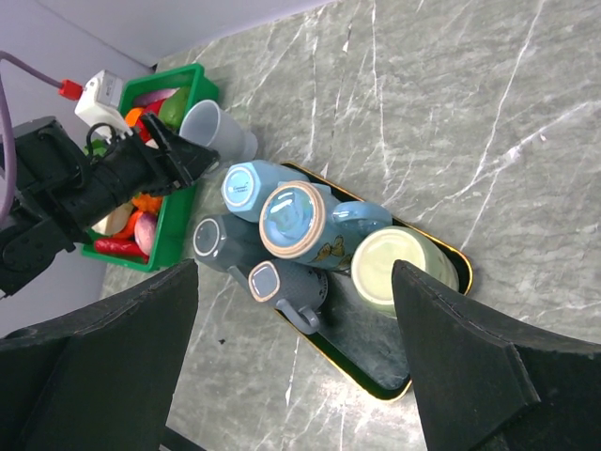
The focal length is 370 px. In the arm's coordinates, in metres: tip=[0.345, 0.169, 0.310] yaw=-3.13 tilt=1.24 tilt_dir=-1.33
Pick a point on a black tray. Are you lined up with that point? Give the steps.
Black tray: at (358, 338)
Going straight down, the gripper lands at: (461, 311)
Gap right in the image ≈ -0.119 m
Gap up in the image ≈ -0.028 m
Image right, in the arm's axes = (cos(yaw), sin(yaw)) = (cos(-3.13), sin(-3.13)) = (-1.000, -0.012)
Image up, in the arm's axes = (-sin(yaw), cos(yaw)) = (0.012, -1.000)
Move = gap right · image right + gap up · image up = -0.119 · (-1.000, -0.012) + (-0.028) · (0.012, -1.000) = (0.119, 0.029) m
New position = tip + move = (0.345, 0.169) + (0.119, 0.029) = (0.464, 0.198) m
Length of the move = √(0.119² + 0.029²) = 0.122 m
Lined up (within 0.02 m)? 0.122 ≥ 0.02, so no
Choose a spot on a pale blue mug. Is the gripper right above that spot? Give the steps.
Pale blue mug: at (249, 182)
Going straight down, the gripper lands at: (461, 311)
Gap right in the image ≈ -0.190 m
Gap up in the image ≈ 0.144 m
Image right, in the arm's axes = (cos(yaw), sin(yaw)) = (cos(-3.13), sin(-3.13)) = (-1.000, -0.012)
Image up, in the arm's axes = (-sin(yaw), cos(yaw)) = (0.012, -1.000)
Move = gap right · image right + gap up · image up = -0.190 · (-1.000, -0.012) + 0.144 · (0.012, -1.000) = (0.192, -0.142) m
New position = tip + move = (0.345, 0.169) + (0.192, -0.142) = (0.537, 0.027) m
Length of the move = √(0.192² + (-0.142)²) = 0.239 m
Lined up (within 0.02 m)? 0.239 ≥ 0.02, so no
